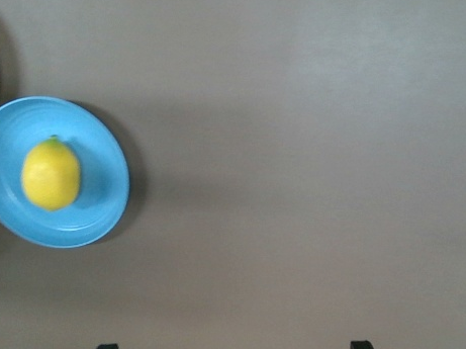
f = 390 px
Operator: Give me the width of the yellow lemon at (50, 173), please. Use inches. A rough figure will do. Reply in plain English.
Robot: The yellow lemon at (50, 173) is approximately 3 in in width.
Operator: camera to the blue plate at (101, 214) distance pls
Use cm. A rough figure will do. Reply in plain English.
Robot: Looking through the camera, the blue plate at (101, 214) is about 52 cm away.
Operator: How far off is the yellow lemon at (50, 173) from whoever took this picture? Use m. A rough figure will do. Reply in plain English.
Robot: Along the camera's viewing axis, the yellow lemon at (50, 173) is 0.46 m out.
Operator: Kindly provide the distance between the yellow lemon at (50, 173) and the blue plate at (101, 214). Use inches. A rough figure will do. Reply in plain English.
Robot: The vector from the yellow lemon at (50, 173) to the blue plate at (101, 214) has a length of 4 in.
